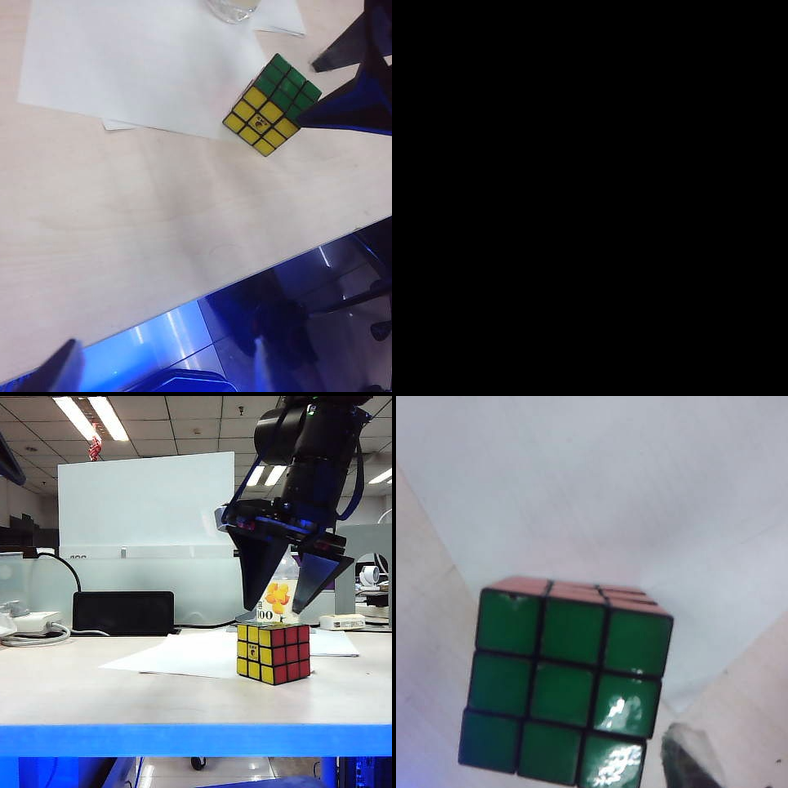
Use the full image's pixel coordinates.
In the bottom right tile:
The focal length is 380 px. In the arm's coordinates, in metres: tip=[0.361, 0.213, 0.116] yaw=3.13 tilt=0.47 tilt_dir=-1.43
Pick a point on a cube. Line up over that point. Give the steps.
Cube: pixel (567, 695)
Where the gripper would land: (529, 708)
Error right in the image ≈ 0.012 m
Error up in the image ≈ 0.005 m
Image right, in the arm's axes = (cos(yaw), sin(yaw)) = (cos(3.13), sin(3.13)) = (-1.000, 0.012)
Image up, in the arm's axes = (-sin(yaw), cos(yaw)) = (-0.012, -1.000)
Move = error right × image right + error up × image up = 0.012 × (-1.000, 0.012) + 0.005 × (-0.012, -1.000) = (-0.012, -0.005) m
Target = tip + move = (0.361, 0.213) + (-0.012, -0.005) = (0.349, 0.208) m
Length of the move = √((-0.012)² + (-0.005)²) = 0.013 m
Already lined up (within 0.02 m)? 0.013 < 0.02, so yes
